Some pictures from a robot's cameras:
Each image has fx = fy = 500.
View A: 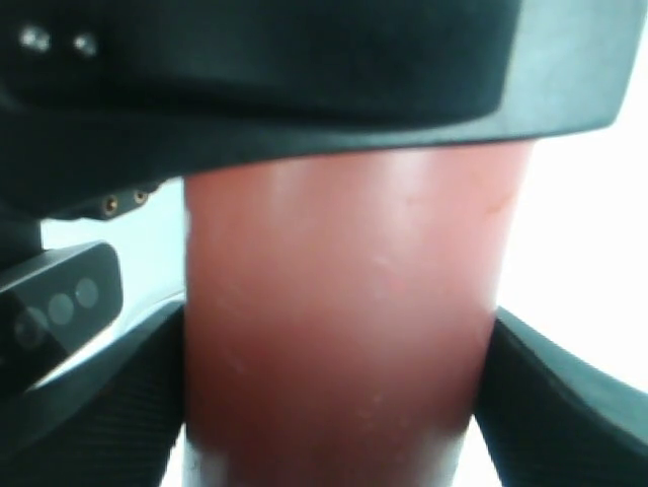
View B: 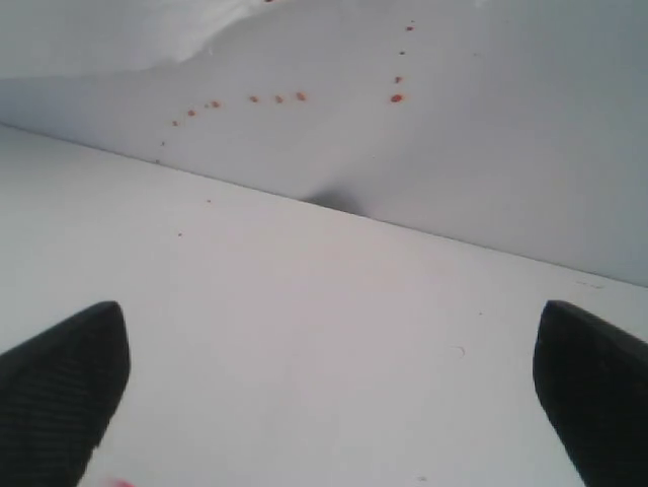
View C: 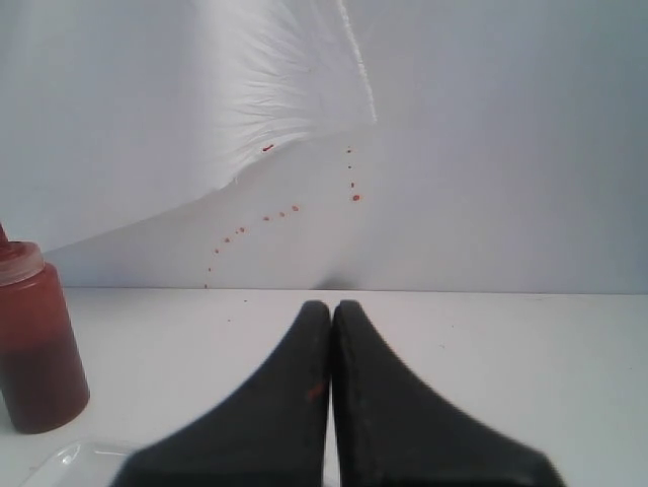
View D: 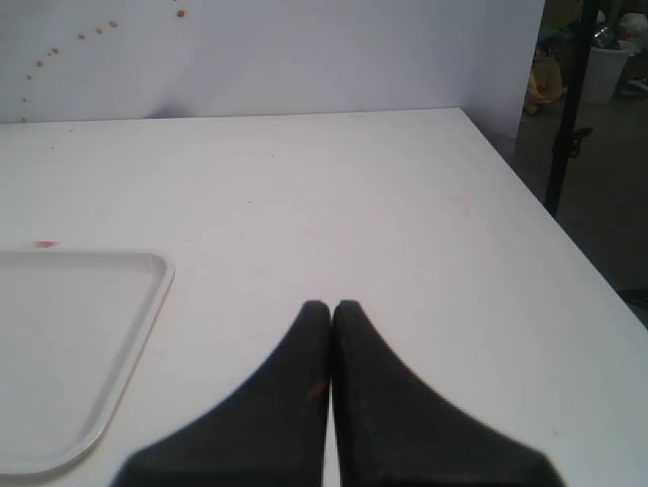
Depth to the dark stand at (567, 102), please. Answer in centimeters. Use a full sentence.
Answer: The camera sees the dark stand at (567, 102) at a depth of 84.4 centimeters.
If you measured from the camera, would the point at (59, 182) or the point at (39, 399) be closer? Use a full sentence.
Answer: The point at (59, 182) and the point at (39, 399) differ in depth, and the closer of them is the point at (39, 399).
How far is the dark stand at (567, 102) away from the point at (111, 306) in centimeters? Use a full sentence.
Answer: The estimated distance from the point at (111, 306) to the dark stand at (567, 102) is 78.1 centimeters.
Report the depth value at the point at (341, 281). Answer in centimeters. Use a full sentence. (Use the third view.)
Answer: From where the picture was taken, the point at (341, 281) is about 69.9 centimeters away.
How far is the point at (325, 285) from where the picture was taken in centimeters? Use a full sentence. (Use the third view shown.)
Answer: The estimated depth of the point at (325, 285) from the camera is 70.6 centimeters.
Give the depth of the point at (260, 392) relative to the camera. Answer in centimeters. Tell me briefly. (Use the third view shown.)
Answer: The scene depth at the point at (260, 392) is 7.6 centimeters.
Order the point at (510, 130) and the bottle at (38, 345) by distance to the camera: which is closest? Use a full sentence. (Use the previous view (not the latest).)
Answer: Weighing the point at (510, 130) against the bottle at (38, 345) for camera distance, the nearer is the bottle at (38, 345).
